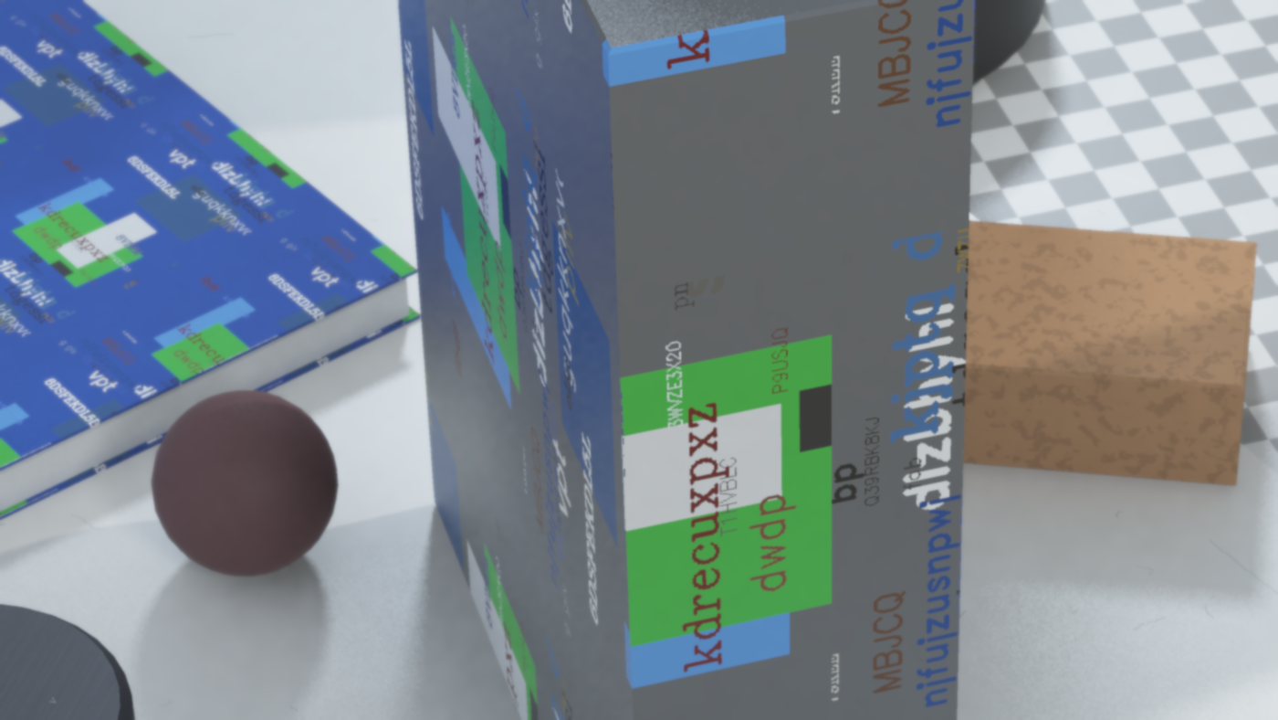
### Tell me the distance from the viewpoint to the ball at pixel (245, 482). Report lengths in cm. Round it. Leave out the unit.
92

### Is the camera closer to the spot at (198, 109) than to the spot at (1218, 661)?
No.

### Estimate the distance between the camera and the spot at (20, 231). Report lengths in cm. Round it. Leave out the unit.
102

### How far is the spot at (1245, 411) to the spot at (162, 518) in cm? Round it. Leave out the unit.
24

### Depth of the spot at (1245, 411) from the viewer in cm? Round it. Leave out the unit.
98

### Guess how far the spot at (208, 367) is from the lens. Report lengths in cm. Round it. Leave out the unit.
98

